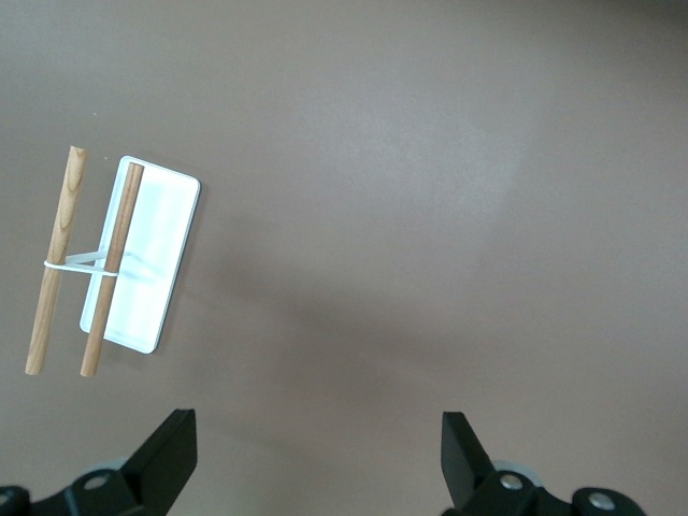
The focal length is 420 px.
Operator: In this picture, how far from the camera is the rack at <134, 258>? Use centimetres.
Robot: 54.0 centimetres
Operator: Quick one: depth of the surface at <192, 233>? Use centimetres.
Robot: 53.1 centimetres
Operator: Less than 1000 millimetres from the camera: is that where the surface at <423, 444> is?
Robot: yes
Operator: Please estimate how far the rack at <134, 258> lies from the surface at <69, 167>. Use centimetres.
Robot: 16.7 centimetres
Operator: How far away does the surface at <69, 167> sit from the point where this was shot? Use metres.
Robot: 0.396 metres
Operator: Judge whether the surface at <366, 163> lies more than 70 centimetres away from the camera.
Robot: no
